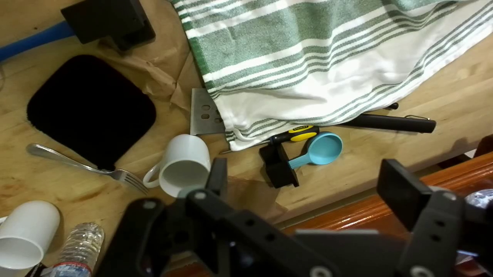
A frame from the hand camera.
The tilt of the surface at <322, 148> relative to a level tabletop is 3 degrees.
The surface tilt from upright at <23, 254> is 51 degrees.
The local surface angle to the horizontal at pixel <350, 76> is 3 degrees.
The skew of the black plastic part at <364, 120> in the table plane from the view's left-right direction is 6 degrees.
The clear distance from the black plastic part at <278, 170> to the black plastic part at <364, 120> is 12 centimeters.
